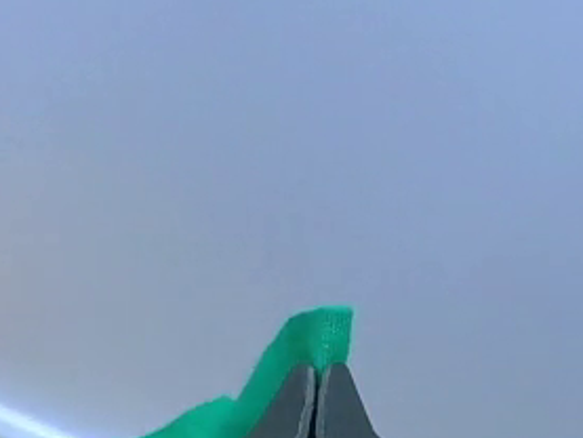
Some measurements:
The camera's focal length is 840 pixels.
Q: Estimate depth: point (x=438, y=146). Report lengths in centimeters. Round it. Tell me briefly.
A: 59 cm from the camera.
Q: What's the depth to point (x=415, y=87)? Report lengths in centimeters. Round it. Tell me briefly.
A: About 58 cm from the camera.
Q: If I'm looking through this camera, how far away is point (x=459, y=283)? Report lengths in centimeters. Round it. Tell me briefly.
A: About 64 cm.
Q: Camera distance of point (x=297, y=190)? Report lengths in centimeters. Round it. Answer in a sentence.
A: That's 67 cm.
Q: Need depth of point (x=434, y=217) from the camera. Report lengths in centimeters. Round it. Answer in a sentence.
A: It's roughly 62 cm from the lens.
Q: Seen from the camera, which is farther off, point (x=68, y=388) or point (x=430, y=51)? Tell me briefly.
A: Point (x=68, y=388), I'd say.
